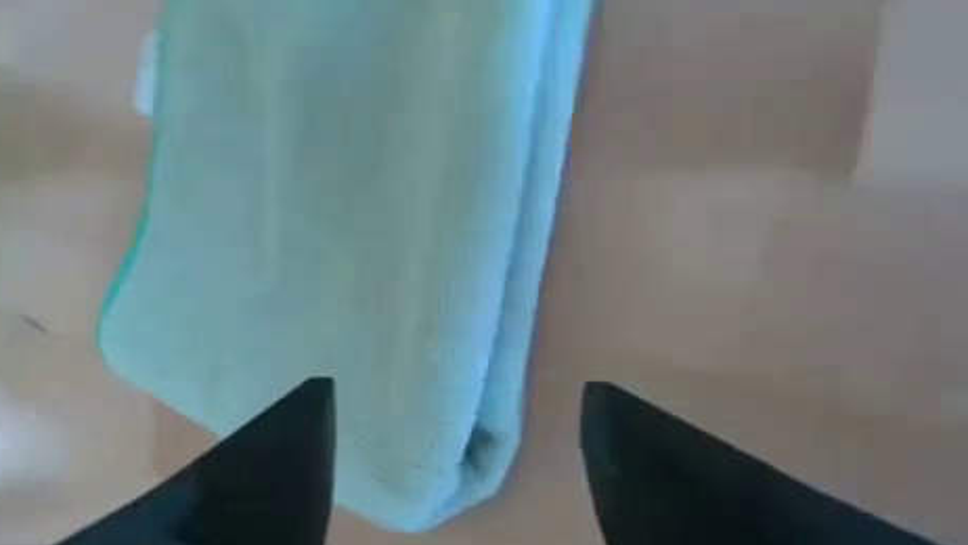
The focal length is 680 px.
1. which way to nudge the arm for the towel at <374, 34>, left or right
left
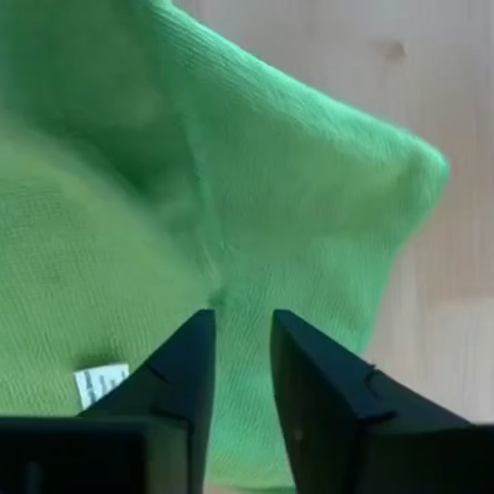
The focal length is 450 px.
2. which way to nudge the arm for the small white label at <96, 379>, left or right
left
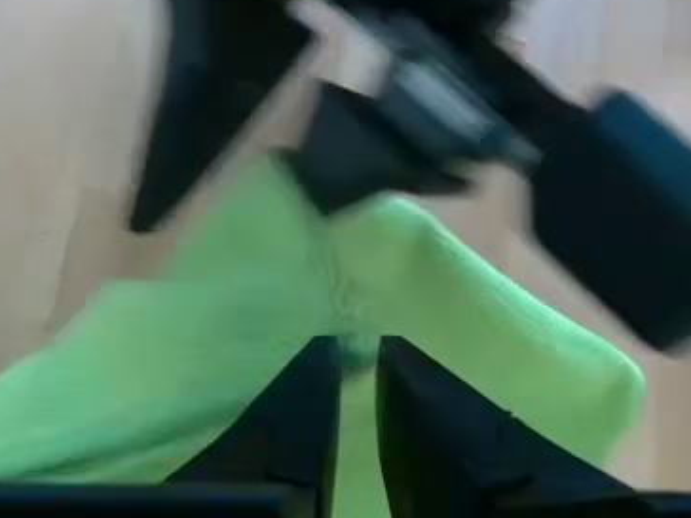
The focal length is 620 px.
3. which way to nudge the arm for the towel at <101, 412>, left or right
left
